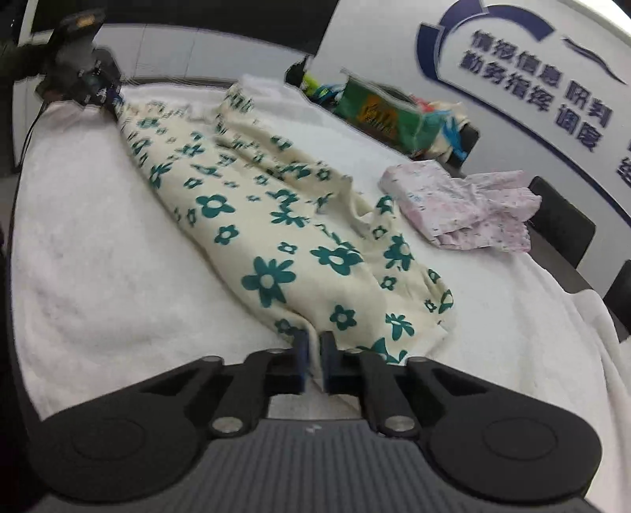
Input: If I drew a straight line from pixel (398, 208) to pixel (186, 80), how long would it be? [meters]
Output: 0.760 m.
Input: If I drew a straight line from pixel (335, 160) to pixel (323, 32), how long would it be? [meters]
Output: 2.619 m.
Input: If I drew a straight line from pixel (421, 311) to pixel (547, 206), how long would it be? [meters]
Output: 1.581 m.
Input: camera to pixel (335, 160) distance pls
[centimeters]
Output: 45.0 cm.
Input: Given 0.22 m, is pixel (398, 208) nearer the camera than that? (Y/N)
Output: N.
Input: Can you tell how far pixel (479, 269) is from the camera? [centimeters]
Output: 34.1 cm.
